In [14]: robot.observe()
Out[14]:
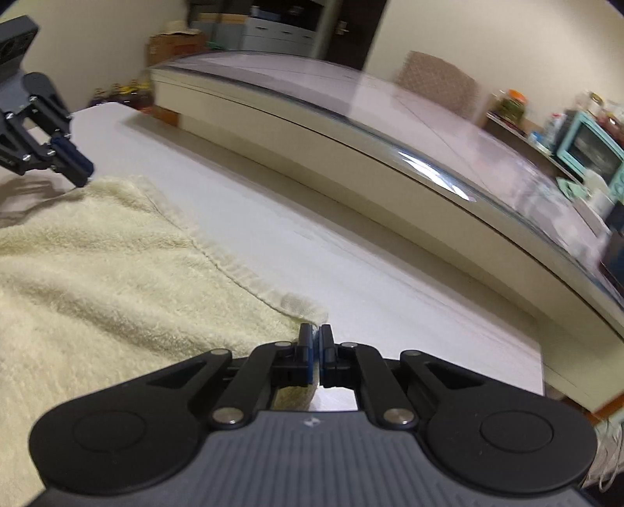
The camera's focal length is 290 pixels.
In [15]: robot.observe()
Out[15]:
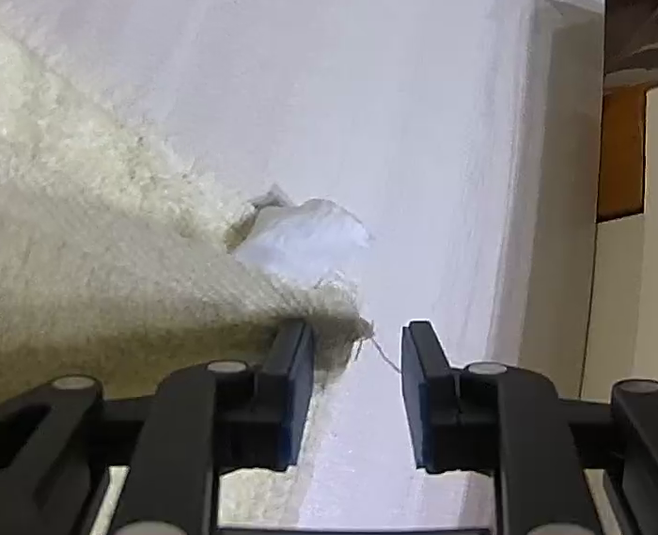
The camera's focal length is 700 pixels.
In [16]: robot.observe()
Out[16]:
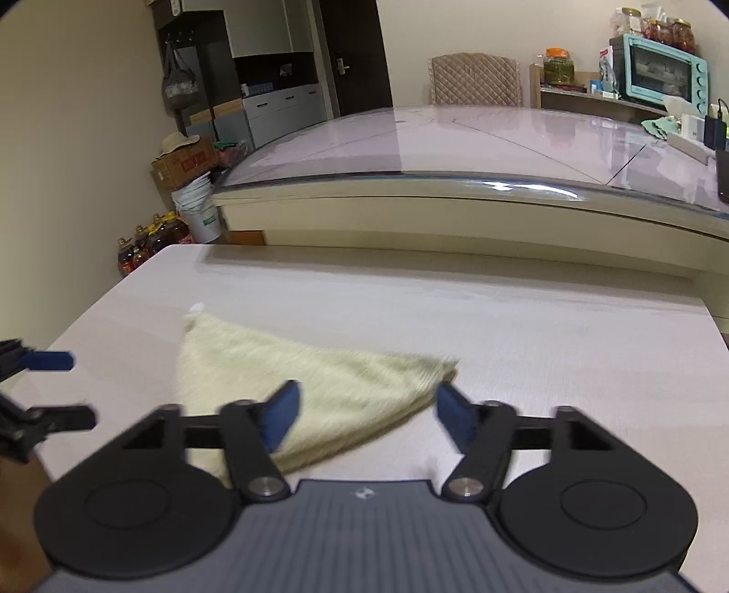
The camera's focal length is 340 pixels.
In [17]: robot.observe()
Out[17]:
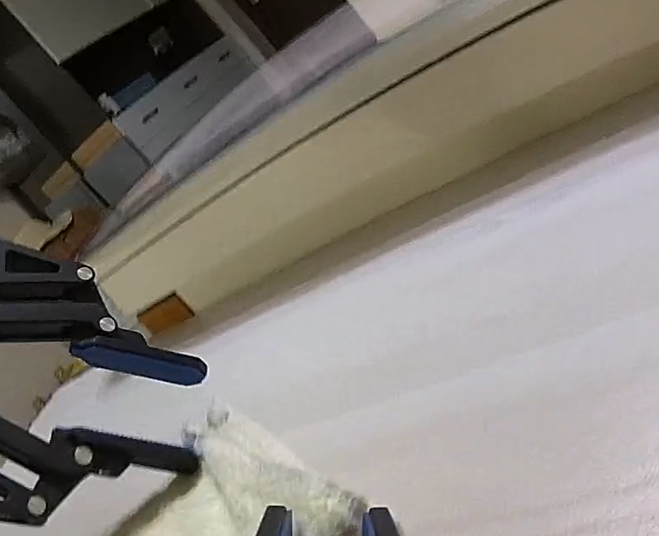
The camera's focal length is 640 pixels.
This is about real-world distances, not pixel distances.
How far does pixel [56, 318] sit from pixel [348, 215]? About 0.170m, straight-line.
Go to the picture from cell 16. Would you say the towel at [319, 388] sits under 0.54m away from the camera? yes
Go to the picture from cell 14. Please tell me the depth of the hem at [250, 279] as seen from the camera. The hem at [250, 279] sits about 0.204m away.
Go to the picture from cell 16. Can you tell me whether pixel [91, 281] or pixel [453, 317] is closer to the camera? Pixel [453, 317] is nearer.
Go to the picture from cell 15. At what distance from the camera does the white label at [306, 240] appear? About 0.158m.
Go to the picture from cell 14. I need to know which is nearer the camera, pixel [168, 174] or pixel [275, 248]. Pixel [275, 248] is closer to the camera.
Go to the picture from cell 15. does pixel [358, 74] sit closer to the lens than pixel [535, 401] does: no
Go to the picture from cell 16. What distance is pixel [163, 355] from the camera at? Estimated at 0.295m.
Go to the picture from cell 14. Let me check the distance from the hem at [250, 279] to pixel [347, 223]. Somewhere around 0.154m.
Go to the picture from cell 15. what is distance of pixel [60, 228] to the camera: 0.131m from the camera.
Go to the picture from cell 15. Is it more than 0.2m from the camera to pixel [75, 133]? no
